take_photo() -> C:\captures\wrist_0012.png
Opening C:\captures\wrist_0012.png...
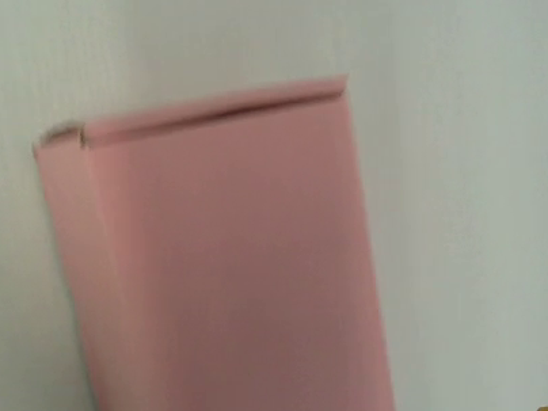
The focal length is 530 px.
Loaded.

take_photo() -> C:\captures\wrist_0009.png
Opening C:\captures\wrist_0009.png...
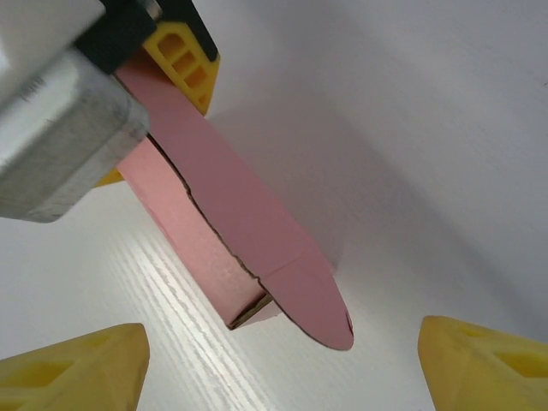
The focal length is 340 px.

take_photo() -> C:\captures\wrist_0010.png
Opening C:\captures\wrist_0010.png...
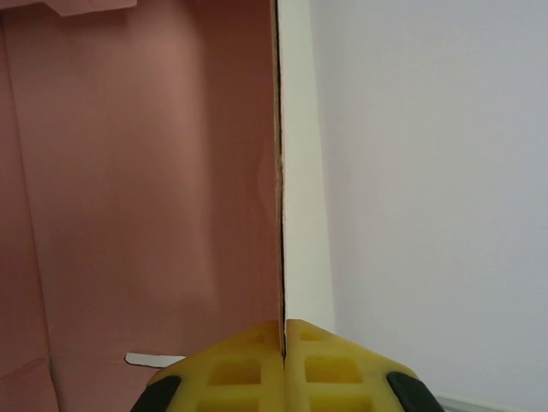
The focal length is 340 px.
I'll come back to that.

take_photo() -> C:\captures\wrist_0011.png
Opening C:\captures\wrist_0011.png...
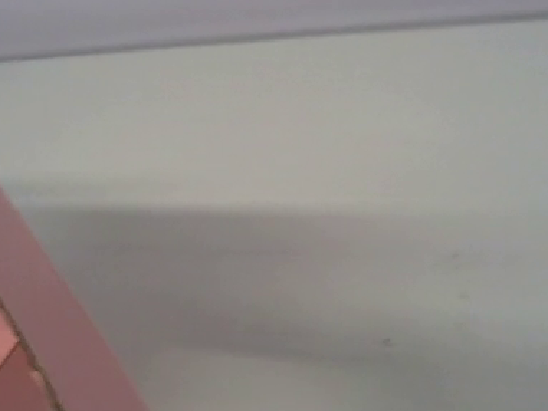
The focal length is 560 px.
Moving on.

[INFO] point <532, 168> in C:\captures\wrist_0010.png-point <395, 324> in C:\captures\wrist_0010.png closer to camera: point <532, 168> in C:\captures\wrist_0010.png
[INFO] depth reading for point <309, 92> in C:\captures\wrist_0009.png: 24.5 cm
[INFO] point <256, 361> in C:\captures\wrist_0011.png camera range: 32.5 cm
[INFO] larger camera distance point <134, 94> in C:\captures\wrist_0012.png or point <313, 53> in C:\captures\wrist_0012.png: point <313, 53> in C:\captures\wrist_0012.png
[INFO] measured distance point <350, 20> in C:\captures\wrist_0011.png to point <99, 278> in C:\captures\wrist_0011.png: 33.4 cm
